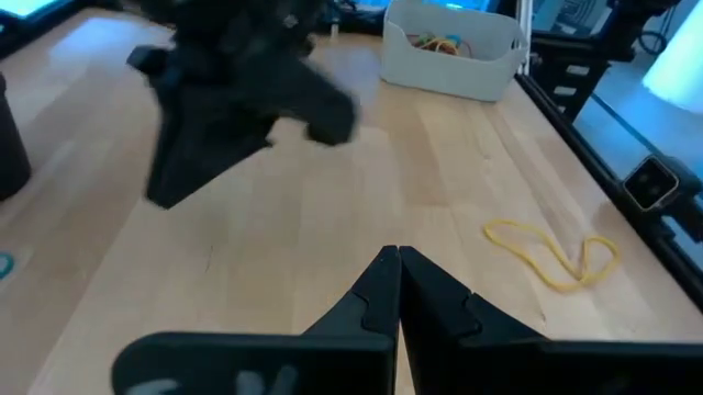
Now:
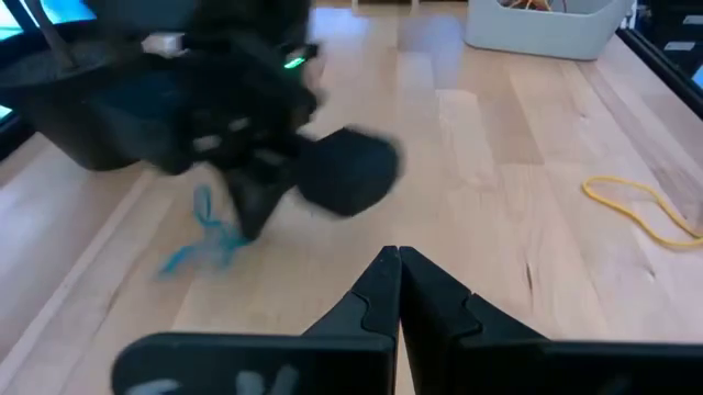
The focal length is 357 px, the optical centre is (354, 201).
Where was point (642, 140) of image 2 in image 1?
[535, 182]
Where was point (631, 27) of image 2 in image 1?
[525, 73]
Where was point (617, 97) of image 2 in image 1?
[515, 139]
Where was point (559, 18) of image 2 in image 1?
[466, 62]
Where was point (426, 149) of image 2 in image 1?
[337, 190]
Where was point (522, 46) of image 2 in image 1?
[433, 86]
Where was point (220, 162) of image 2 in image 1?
moved
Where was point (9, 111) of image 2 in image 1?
out of view
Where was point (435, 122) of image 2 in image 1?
[348, 160]
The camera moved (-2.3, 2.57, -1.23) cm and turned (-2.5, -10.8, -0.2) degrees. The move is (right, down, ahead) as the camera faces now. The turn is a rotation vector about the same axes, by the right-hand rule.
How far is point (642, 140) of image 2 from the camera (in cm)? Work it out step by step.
In image 1: (535, 182)
Lens distortion: small
Without the rotation = (535, 182) rotated by (2.5, 10.8, 0.2) degrees = (631, 164)
Shift in y = 164 - 140 = 24 px
Pixels from centre = 164 - 201 = -37 px
Depth = (focal length · move down - pixels from centre · move ahead) / shift = (357 · 2.57 - (-37) · (-1.23)) / 24 = (917.49 - 45.51) / 24 = 871.98 / 24 = 36.3 cm
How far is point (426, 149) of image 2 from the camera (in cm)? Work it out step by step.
In image 1: (337, 190)
Lens distortion: small
Without the rotation = (337, 190) rotated by (2.5, 10.8, 0.2) degrees = (405, 174)
Shift in y = 174 - 149 = 25 px
Pixels from centre = 174 - 201 = -27 px
Depth = (focal length · move down - pixels from centre · move ahead) / shift = (357 · 2.57 - (-27) · (-1.23)) / 25 = (917.49 - 33.21) / 25 = 884.28 / 25 = 35.4 cm
